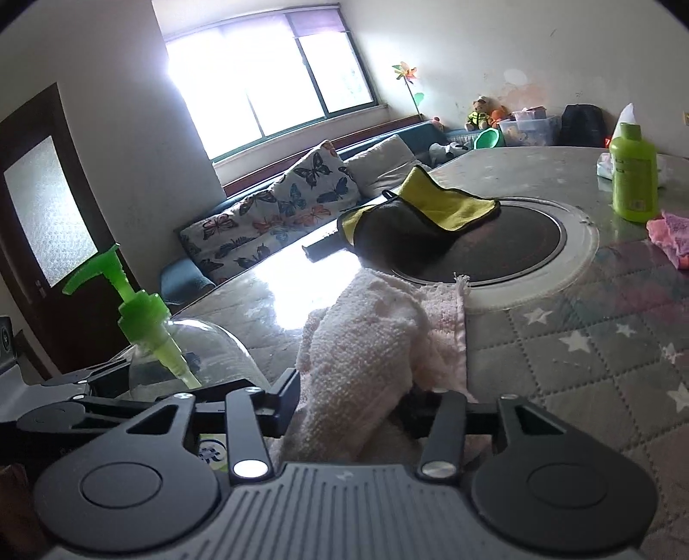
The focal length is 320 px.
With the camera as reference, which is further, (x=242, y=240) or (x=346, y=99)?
(x=346, y=99)

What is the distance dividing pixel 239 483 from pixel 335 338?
66 millimetres

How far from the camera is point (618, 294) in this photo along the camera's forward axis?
197mm

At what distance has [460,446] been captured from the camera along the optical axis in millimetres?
64

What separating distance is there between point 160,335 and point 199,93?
9.696 ft

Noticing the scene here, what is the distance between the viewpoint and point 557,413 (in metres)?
0.149

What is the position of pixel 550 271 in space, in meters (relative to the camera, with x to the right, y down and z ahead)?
(0.200, -0.027, 0.265)

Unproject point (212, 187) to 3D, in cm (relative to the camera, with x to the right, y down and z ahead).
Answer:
(-83.8, -71.1, 184.7)

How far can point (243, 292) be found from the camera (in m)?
0.482

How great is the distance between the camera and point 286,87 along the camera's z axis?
2.567 metres

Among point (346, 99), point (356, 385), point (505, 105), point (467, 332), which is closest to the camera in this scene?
point (356, 385)

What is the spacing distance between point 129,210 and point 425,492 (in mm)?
2101

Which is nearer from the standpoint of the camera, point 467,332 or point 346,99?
point 467,332

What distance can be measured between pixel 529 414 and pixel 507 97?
9.093 feet

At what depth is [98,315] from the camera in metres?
1.706

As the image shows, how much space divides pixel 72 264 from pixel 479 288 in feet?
7.846

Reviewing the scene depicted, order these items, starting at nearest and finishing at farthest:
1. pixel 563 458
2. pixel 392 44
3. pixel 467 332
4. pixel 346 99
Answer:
pixel 563 458 < pixel 467 332 < pixel 392 44 < pixel 346 99

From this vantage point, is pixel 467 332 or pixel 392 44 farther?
pixel 392 44

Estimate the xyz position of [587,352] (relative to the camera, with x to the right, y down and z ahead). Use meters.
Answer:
(0.168, 0.037, 0.173)

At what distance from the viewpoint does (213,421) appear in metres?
0.083

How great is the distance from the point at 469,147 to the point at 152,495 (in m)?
2.751

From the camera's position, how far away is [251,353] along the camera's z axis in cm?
32.4

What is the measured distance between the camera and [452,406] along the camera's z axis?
8.3 centimetres
